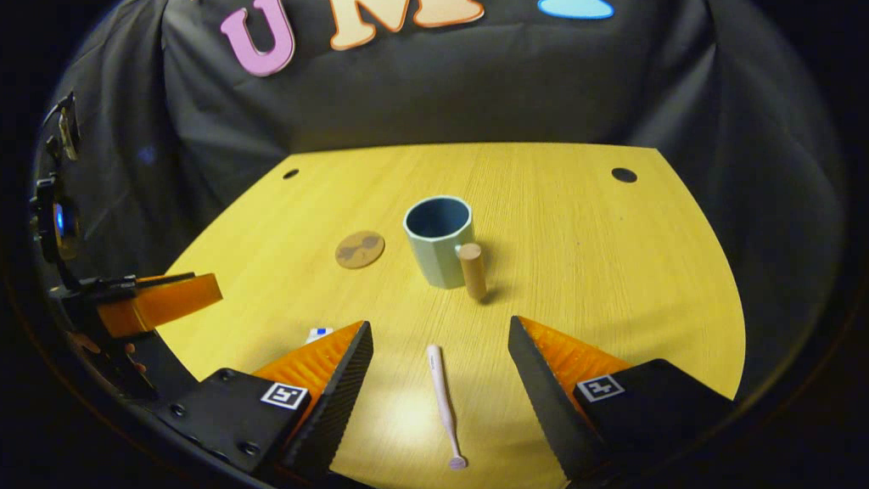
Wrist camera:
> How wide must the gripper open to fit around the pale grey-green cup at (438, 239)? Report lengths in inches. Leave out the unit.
2.4
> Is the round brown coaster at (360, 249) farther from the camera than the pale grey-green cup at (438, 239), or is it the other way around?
round brown coaster
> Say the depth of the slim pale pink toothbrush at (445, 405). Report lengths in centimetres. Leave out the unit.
18.9
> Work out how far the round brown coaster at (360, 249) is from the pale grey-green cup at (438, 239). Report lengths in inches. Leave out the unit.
7.4
